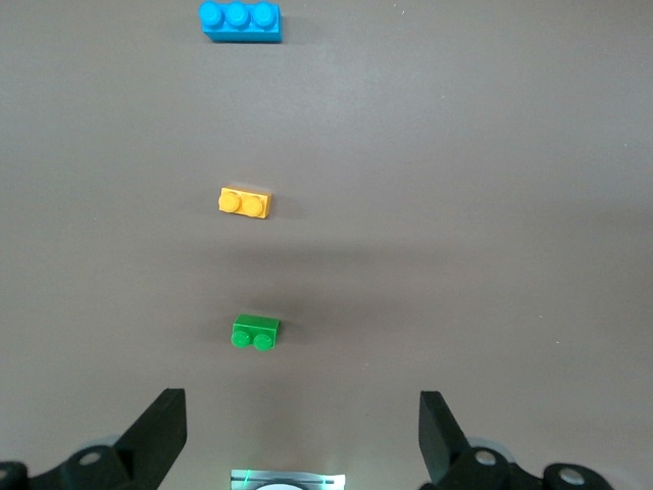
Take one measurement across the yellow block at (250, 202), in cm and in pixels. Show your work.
Actual span: about 6.6 cm
Opposite edges: (220, 198), (269, 206)
Span in pixels = sqrt((269 - 220)^2 + (206 - 198)^2) = 50 px
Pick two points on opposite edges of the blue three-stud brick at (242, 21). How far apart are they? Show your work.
Actual span: about 9.5 cm
Opposite edges: (201, 20), (280, 22)
Span in pixels = sqrt((280 - 201)^2 + (22 - 20)^2) = 79 px
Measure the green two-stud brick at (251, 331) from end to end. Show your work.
Actual span: about 6.3 cm
Opposite edges: (233, 329), (276, 335)
Span in pixels = sqrt((276 - 233)^2 + (335 - 329)^2) = 43 px
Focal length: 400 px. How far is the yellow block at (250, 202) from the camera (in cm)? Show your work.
Distance = focal length * actual span / span in pixels = 400 * 6.6 / 50 = 52.8 cm
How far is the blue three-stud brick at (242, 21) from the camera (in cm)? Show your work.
Distance = focal length * actual span / span in pixels = 400 * 9.5 / 79 = 48.1 cm
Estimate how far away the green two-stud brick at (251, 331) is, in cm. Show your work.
Distance = focal length * actual span / span in pixels = 400 * 6.3 / 43 = 58.6 cm
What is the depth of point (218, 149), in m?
0.552
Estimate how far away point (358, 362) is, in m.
0.629
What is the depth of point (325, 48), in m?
0.522
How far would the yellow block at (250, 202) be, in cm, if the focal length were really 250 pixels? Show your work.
Distance = focal length * actual span / span in pixels = 250 * 6.6 / 50 = 33.0 cm
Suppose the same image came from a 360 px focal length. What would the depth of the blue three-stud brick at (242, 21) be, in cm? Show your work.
Distance = focal length * actual span / span in pixels = 360 * 9.5 / 79 = 43.3 cm
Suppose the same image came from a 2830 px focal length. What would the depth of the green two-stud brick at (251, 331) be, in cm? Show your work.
Distance = focal length * actual span / span in pixels = 2830 * 6.3 / 43 = 414.6 cm
